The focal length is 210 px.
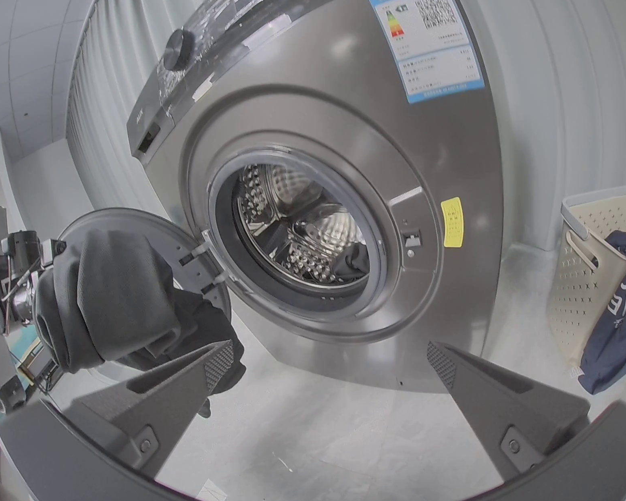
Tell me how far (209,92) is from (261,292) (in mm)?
365

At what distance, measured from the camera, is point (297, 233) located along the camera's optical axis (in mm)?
705

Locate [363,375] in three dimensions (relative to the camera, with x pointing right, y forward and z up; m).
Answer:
(0.120, 0.466, -0.309)

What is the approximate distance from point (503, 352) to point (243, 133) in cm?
74.4

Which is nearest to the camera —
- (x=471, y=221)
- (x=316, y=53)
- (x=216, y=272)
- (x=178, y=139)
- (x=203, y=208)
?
(x=316, y=53)

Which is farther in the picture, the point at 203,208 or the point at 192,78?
the point at 203,208

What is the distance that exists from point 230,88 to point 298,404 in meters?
0.728

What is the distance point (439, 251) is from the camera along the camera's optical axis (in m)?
0.207

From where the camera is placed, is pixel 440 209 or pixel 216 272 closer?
pixel 440 209

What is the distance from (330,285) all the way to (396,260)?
0.216 m

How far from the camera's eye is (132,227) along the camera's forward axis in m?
0.326

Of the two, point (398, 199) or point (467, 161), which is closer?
point (467, 161)

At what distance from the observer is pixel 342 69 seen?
0.143 meters

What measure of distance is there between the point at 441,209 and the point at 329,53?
180 mm

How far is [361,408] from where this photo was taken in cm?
46.7

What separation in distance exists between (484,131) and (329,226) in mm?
511

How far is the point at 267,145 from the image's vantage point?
230mm

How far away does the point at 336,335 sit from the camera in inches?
15.98

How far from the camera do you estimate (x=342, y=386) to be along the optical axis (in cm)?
54.1

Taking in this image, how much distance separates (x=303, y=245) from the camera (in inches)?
27.19

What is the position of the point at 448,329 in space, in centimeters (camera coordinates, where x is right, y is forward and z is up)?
(19.8, 26.6, -12.0)

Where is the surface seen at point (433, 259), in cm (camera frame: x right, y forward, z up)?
(13.7, 21.8, -1.1)

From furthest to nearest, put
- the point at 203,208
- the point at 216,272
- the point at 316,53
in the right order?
the point at 216,272 > the point at 203,208 > the point at 316,53
